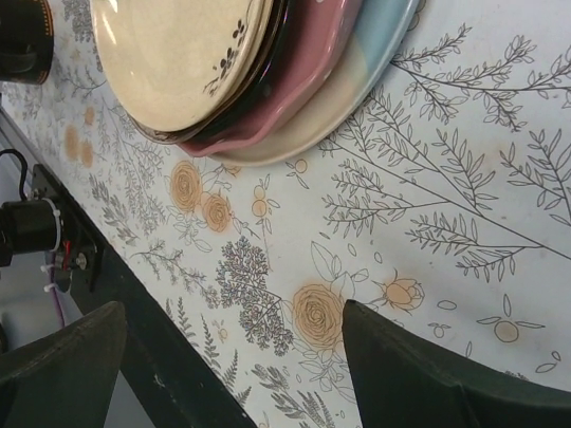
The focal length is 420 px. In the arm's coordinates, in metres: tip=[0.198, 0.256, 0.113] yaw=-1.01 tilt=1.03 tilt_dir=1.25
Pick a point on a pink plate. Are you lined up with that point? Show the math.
Pink plate: at (325, 21)
Spot straight below the gripper: (374, 275)
Error right in the image ≈ -0.010 m
Error up in the image ≈ 0.117 m
Image right, in the arm's axes = (cos(yaw), sin(yaw)) = (cos(-1.01), sin(-1.01)) = (0.532, -0.847)
Image up, in the arm's axes = (-sin(yaw), cos(yaw)) = (0.847, 0.532)
Move = error right × image right + error up × image up = -0.010 × (0.532, -0.847) + 0.117 × (0.847, 0.532) = (0.094, 0.071) m
New position = tip + move = (0.198, 0.256) + (0.094, 0.071) = (0.292, 0.327) m
Distance to move = √(0.094² + 0.071²) = 0.118 m
Lined up (within 0.02 m)? 0.118 ≥ 0.02, so no
